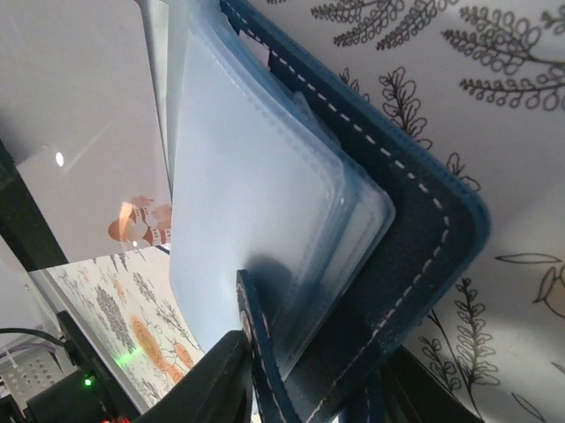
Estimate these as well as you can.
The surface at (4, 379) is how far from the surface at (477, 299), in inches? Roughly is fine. About 31 in.
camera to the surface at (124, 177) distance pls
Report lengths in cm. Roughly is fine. 11 cm, roughly.
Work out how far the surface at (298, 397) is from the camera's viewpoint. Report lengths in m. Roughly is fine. I'd say 0.09 m.
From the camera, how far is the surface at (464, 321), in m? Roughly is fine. Maybe 0.07 m.
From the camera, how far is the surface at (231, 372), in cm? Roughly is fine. Roughly 7 cm.
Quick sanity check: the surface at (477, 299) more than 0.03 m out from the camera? yes
